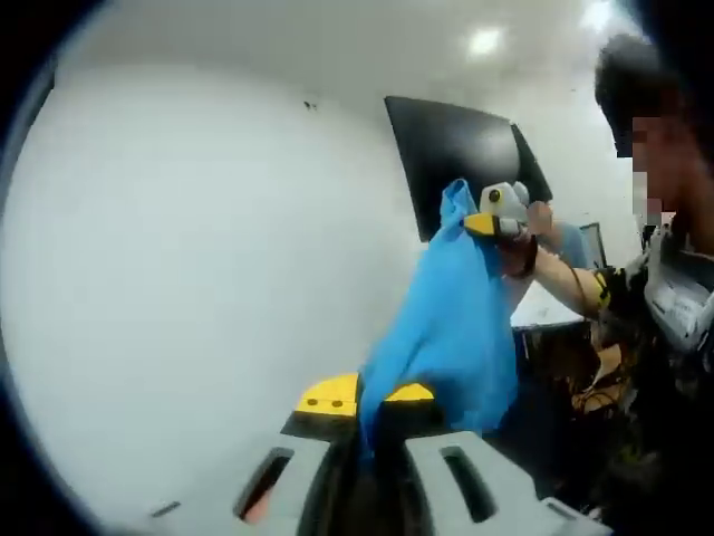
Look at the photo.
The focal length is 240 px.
### Taking depth into account, what's the distance between the point at 468,152 and the point at 322,117?
My estimate is 115.6 cm.

### How far from the camera would you say the point at 322,117 is?
132.6 cm, roughly.

### Work out which of the point at 257,364 and the point at 234,94 is closer to the camera.
That would be the point at 257,364.

### whats closer to the camera the point at 468,152 or the point at 278,242
The point at 468,152, I think.

### Work out how far the point at 201,168 is from the camera's viewpoint.
Estimated at 63.8 cm.

### Let me know the depth of the point at 316,243.
96.7 cm from the camera.

### how far is the point at 201,168 from the point at 316,243 in real life
Straight line: 56.1 cm.

### Estimate how far the point at 257,364 lies from the point at 234,94 in the physical scene.
122.2 cm

